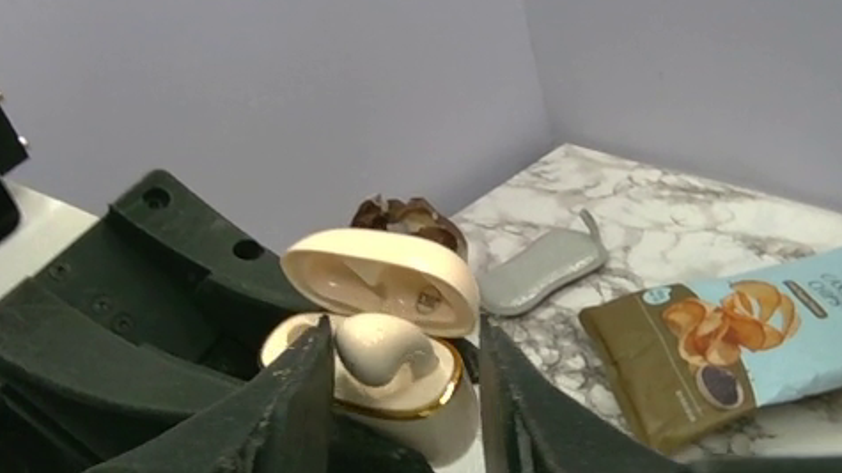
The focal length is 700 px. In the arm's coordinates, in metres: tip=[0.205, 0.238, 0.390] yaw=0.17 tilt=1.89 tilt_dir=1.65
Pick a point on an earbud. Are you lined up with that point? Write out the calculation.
Earbud: pixel (376, 342)
Spot straight below the gripper: (405, 345)
Gap right in the picture ≈ -0.005 m
Gap up in the picture ≈ -0.003 m
Picture right, in the arm's axes = (cos(yaw), sin(yaw)) = (cos(0.17), sin(0.17)) = (0.986, 0.169)
Picture up, in the arm's axes = (-sin(yaw), cos(yaw)) = (-0.169, 0.986)
Move = gap right × picture right + gap up × picture up = -0.005 × (0.986, 0.169) + (-0.003) × (-0.169, 0.986) = (-0.004, -0.004) m
Target = tip + move = (0.205, 0.238) + (-0.004, -0.004) = (0.201, 0.234) m
Distance to move = √((-0.004)² + (-0.004)²) = 0.006 m
Lined up (within 0.02 m)? 0.006 < 0.02, so yes
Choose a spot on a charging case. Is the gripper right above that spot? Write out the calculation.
Charging case: pixel (351, 271)
Spot straight below the gripper: (405, 345)
Gap right in the picture ≈ -0.012 m
Gap up in the picture ≈ 0.021 m
Picture right, in the arm's axes = (cos(yaw), sin(yaw)) = (cos(0.17), sin(0.17)) = (0.986, 0.169)
Picture up, in the arm's axes = (-sin(yaw), cos(yaw)) = (-0.169, 0.986)
Move = gap right × picture right + gap up × picture up = -0.012 × (0.986, 0.169) + 0.021 × (-0.169, 0.986) = (-0.015, 0.019) m
Target = tip + move = (0.205, 0.238) + (-0.015, 0.019) = (0.190, 0.257) m
Distance to move = √((-0.015)² + 0.019²) = 0.024 m
Lined up (within 0.02 m)? 0.024 ≥ 0.02, so no
